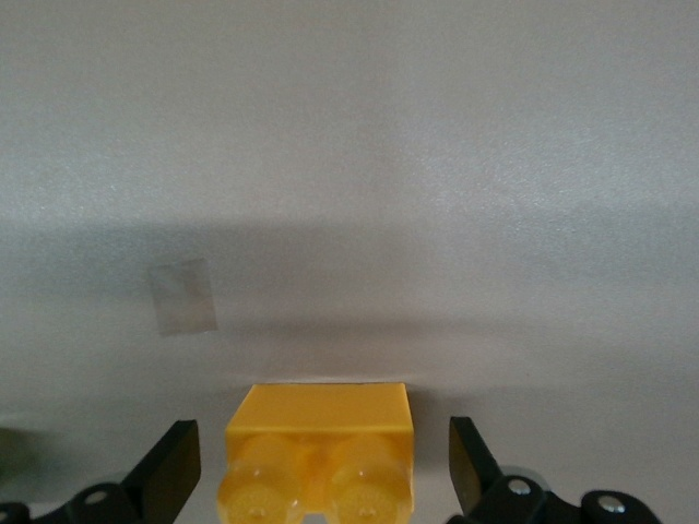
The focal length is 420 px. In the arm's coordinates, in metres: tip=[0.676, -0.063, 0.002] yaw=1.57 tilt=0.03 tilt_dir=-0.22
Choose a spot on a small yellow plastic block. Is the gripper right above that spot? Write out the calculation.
Small yellow plastic block: at (314, 448)
Where the gripper would land: (326, 426)
Error right in the picture ~ -0.003 m
Error up in the picture ~ 0.004 m
Picture right, in the arm's axes = (cos(yaw), sin(yaw)) = (cos(1.57), sin(1.57)) = (0.001, 1.000)
Picture up, in the arm's axes = (-sin(yaw), cos(yaw)) = (-1.000, 0.001)
Move = error right * picture right + error up * picture up = -0.003 * (0.001, 1.000) + 0.004 * (-1.000, 0.001) = (-0.004, -0.003) m
Goal = tip + move = (0.676, -0.063) + (-0.004, -0.003) = (0.672, -0.066) m
Length of the move = sqrt((-0.004)**2 + (-0.003)**2) = 0.005 m
Lined up (within 0.02 m)? 0.005 < 0.02, so yes
